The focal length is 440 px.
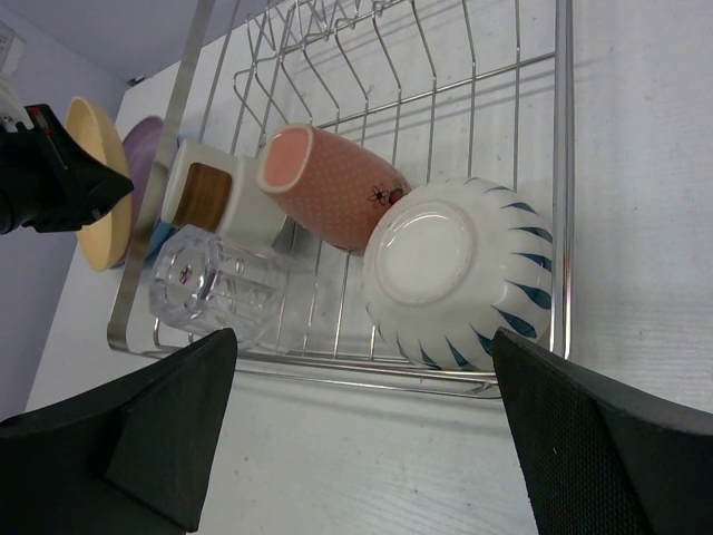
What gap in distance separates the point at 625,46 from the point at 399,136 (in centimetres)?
16.3

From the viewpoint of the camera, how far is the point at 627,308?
0.750ft

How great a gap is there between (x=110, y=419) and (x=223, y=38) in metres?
0.65

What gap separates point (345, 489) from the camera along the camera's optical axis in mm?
292

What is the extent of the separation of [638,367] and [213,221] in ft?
0.92

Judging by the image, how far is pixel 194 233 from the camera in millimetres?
276

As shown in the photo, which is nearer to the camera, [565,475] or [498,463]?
[565,475]

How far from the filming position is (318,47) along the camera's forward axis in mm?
461

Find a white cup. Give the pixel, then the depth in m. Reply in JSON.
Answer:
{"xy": [457, 273], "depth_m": 0.203}

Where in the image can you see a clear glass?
[212, 284]

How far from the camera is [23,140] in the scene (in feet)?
1.07

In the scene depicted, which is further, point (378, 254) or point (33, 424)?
point (378, 254)

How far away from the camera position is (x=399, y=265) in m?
0.22

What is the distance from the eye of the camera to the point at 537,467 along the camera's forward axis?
110 millimetres

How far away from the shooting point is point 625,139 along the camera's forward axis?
0.830 ft

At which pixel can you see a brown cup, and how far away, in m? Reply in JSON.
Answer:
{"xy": [212, 195], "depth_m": 0.311}

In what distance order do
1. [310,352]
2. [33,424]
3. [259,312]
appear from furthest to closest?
[310,352]
[259,312]
[33,424]

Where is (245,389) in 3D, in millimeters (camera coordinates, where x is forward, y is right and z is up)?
(374, -102, -98)

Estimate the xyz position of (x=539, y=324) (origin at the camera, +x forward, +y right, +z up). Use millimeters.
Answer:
(207, 83, -24)

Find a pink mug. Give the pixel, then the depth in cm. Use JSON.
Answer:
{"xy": [329, 184], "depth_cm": 24.2}

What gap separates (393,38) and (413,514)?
381mm
